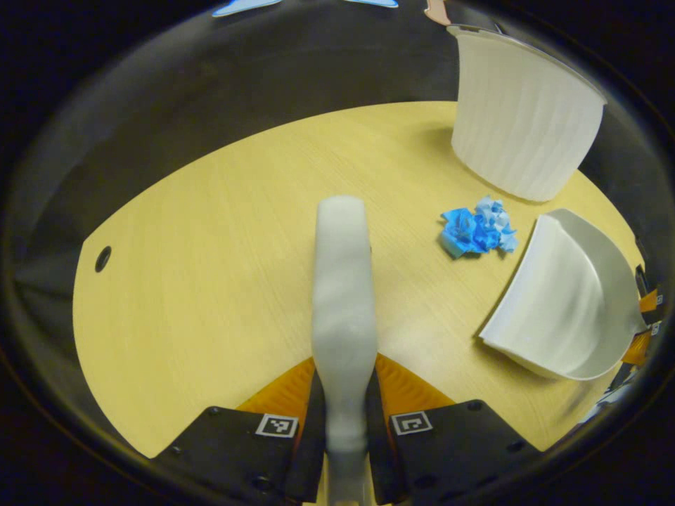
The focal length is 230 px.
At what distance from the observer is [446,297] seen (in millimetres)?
172

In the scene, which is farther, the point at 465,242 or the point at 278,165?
the point at 278,165

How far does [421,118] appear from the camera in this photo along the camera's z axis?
0.377m

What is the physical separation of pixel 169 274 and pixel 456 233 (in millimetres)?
312

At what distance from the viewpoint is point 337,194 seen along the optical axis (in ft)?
0.796

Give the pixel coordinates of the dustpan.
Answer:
(567, 301)

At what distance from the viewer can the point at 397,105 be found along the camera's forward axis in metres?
0.423

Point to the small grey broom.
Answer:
(343,281)

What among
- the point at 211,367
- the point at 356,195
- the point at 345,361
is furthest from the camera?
the point at 356,195

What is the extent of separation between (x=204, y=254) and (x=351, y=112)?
42.7cm

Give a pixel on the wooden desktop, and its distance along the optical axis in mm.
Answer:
(208, 281), 194 mm

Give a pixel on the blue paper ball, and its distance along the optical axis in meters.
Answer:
(477, 228), 0.180 meters

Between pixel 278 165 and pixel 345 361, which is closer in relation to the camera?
pixel 345 361

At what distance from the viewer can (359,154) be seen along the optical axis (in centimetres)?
29.1

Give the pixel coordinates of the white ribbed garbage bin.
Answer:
(522,119)

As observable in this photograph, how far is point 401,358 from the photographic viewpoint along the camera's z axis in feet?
0.491

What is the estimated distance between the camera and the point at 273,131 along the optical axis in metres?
0.353

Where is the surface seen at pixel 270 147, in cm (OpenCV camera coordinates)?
(-11.1, -19.7, 31.6)

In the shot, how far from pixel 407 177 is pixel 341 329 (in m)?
0.230

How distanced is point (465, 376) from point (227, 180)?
1.240 ft

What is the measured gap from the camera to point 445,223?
0.705 feet

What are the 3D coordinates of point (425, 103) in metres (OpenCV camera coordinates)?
(0.239, -0.471, 0.448)
